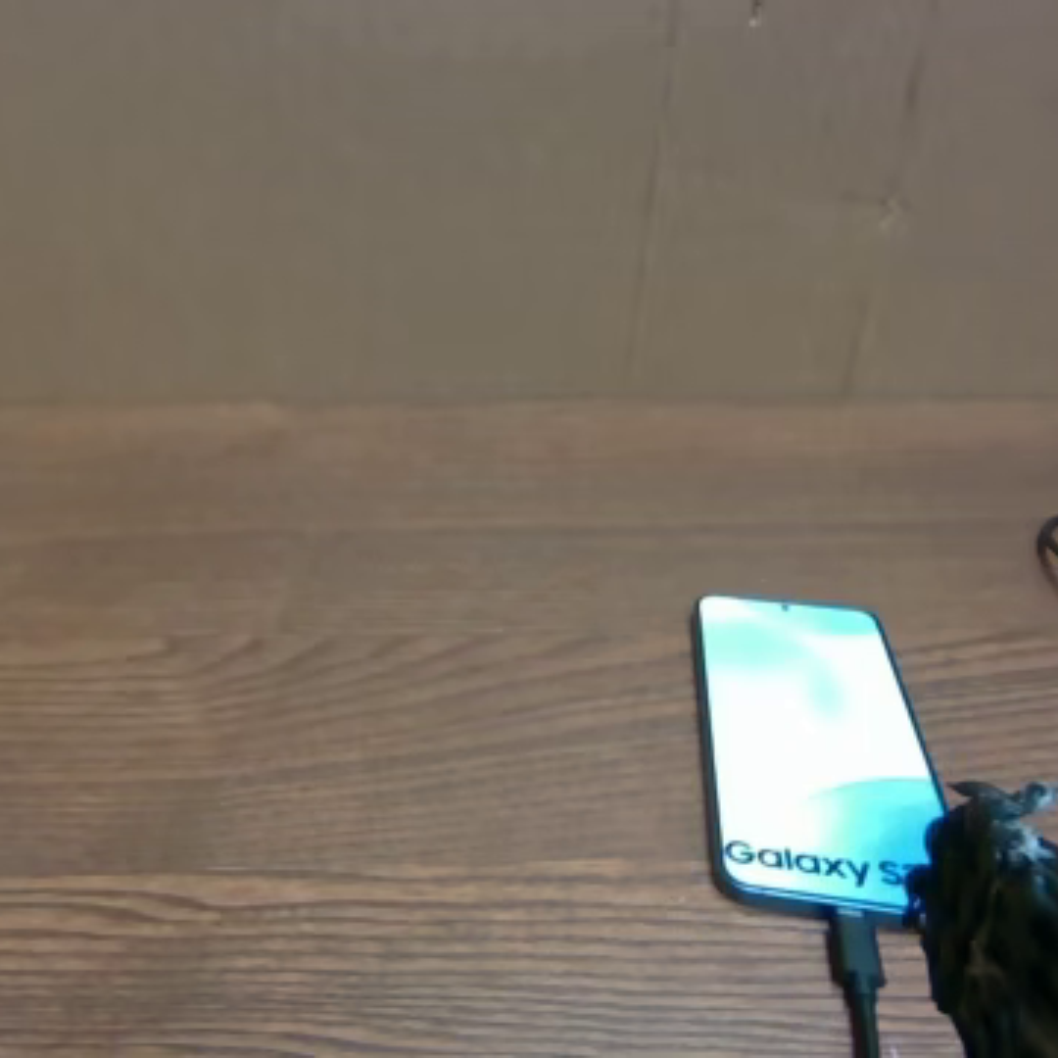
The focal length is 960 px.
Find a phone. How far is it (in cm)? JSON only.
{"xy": [815, 762], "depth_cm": 32.8}
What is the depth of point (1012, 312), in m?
0.61
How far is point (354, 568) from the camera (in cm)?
44.9
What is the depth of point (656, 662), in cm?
38.9
